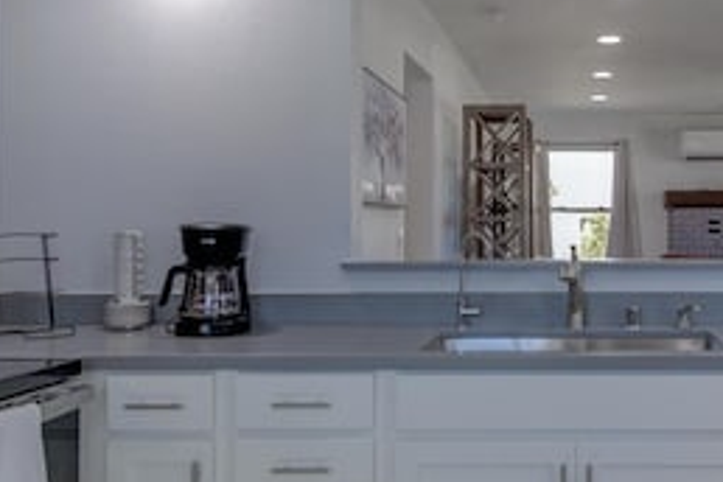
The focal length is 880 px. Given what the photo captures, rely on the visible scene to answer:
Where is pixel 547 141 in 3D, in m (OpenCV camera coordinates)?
(1.79, -0.96, 8.28)

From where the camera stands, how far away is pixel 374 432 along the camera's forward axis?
7.02 ft

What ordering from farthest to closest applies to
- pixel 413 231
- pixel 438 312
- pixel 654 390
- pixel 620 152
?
pixel 620 152
pixel 413 231
pixel 438 312
pixel 654 390

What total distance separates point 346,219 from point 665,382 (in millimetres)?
1164

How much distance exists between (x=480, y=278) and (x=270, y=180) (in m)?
0.71

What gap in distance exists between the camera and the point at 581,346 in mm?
2569

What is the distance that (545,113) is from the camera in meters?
8.24

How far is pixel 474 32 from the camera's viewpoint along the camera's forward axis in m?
5.20

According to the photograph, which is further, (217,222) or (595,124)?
(595,124)

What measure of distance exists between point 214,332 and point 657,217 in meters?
6.38

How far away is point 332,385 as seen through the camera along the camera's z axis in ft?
7.10

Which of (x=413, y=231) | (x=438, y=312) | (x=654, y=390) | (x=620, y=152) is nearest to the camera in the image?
(x=654, y=390)

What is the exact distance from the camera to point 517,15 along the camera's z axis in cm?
475

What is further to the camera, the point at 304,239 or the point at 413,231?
the point at 413,231

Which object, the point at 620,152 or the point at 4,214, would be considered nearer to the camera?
the point at 4,214

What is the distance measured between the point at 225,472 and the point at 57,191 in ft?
3.86

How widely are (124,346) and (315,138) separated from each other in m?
0.81

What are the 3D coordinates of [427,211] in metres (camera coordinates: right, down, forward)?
(0.38, -0.17, 4.98)

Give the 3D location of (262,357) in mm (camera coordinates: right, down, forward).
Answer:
(-215, 270, 2179)

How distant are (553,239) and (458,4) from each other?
412 cm

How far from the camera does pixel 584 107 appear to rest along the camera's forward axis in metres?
8.14

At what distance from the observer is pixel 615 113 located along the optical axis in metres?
8.18

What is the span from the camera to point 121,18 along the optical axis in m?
2.90
